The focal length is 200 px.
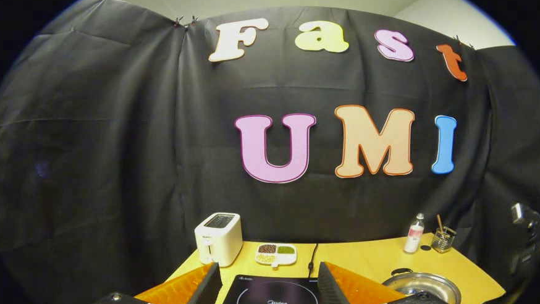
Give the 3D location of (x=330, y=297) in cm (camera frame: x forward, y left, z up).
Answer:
(8.9, -4.0, -10.4)

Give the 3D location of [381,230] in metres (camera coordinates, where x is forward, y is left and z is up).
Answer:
(0.671, -0.475, -0.359)

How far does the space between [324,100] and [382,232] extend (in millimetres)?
656

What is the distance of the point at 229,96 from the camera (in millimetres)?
787

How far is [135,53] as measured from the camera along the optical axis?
620 millimetres

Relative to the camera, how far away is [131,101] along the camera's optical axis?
24.68 inches

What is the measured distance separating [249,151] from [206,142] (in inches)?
7.51

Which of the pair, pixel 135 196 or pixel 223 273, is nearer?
pixel 223 273

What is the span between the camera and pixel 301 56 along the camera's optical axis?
74.8 centimetres

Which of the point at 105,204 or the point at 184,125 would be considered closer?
the point at 105,204

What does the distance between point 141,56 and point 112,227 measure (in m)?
0.806

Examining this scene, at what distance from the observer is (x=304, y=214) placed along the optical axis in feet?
2.397

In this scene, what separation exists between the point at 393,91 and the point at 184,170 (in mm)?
955

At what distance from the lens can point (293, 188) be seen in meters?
0.739

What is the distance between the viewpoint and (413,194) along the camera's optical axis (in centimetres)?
64.6

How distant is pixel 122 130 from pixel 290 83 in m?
0.678

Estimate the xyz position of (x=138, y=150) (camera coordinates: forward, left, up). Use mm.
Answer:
(657, 516, 26)

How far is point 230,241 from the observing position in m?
0.596

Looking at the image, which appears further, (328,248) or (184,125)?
(184,125)

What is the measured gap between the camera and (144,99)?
686mm

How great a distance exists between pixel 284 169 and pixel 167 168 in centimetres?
49.3
